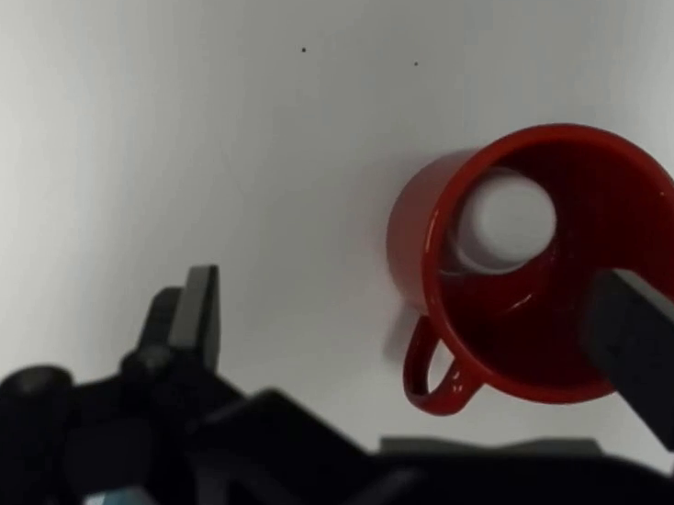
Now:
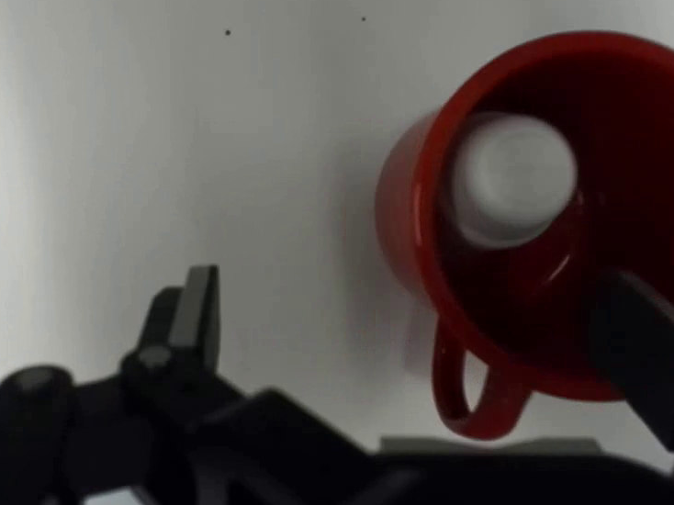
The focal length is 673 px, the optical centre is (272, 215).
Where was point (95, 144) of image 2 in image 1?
[176, 117]
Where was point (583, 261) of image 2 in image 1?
[546, 299]
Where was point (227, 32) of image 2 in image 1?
[304, 51]
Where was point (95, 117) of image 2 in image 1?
[181, 95]
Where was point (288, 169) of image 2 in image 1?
[328, 173]
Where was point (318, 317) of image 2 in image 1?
[325, 297]
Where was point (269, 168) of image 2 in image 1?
[313, 169]
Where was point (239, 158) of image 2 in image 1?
[290, 155]
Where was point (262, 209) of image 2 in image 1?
[299, 201]
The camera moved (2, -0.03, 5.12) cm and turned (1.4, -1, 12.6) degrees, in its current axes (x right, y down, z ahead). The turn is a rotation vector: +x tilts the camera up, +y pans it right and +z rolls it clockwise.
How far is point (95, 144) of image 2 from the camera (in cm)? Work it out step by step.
In image 1: (176, 117)
Lens distortion: small
With the camera's turn undone = (176, 117) rotated by (-1.4, 1, -12.6) degrees = (171, 156)
Parallax in x = 171 - 95 = 76 px
Pixels from centre = 171 - 272 = -101 px
Depth = (focal length × move right - pixels from centre × move ahead) / parallax = (673 × 2 - (-101) × 5.12) / 76 = (1346 - (-517.12)) / 76 = 1863.12 / 76 = 24.5 cm
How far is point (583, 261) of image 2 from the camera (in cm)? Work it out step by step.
In image 1: (546, 299)
Lens distortion: small
With the camera's turn undone = (546, 299) rotated by (-1.4, 1, -12.6) degrees = (574, 253)
Parallax in x = 574 - 583 = -9 px, too small to triangulate
Depth ≈ 22.6 cm
